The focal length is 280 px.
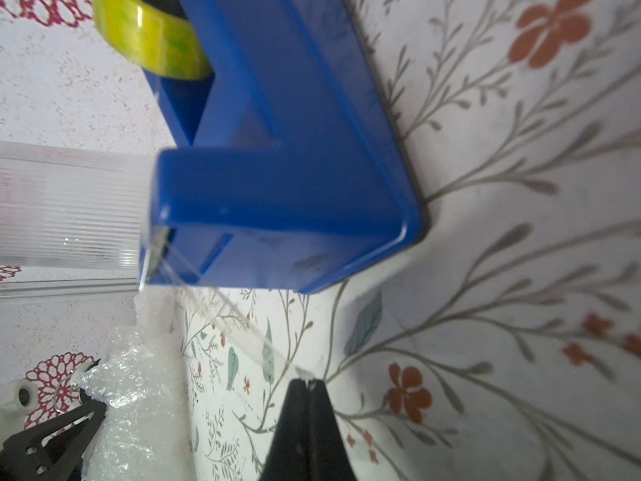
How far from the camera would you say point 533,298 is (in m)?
0.063

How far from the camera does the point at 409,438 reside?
0.282ft

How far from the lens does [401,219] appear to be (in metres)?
0.073

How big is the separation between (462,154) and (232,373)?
19.5 cm

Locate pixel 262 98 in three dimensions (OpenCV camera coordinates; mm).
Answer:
(-14, -31, 64)

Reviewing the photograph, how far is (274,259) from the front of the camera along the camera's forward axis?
0.074 metres

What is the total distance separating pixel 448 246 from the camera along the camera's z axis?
0.078 meters

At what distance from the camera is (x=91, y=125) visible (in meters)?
0.415

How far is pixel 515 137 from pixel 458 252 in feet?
0.092

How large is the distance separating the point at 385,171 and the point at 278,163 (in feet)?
0.099

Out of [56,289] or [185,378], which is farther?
[56,289]

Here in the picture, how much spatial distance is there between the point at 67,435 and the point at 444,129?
40.8 centimetres

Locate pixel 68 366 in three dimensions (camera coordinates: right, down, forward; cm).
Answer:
(-64.1, 29.8, 67.6)

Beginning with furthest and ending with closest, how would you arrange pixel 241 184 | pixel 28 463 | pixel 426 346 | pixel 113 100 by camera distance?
pixel 113 100
pixel 28 463
pixel 426 346
pixel 241 184

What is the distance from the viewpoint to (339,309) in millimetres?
112

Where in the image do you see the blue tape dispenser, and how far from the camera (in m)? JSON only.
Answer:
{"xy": [278, 189], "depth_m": 0.058}

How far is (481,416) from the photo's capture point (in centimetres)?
7.1
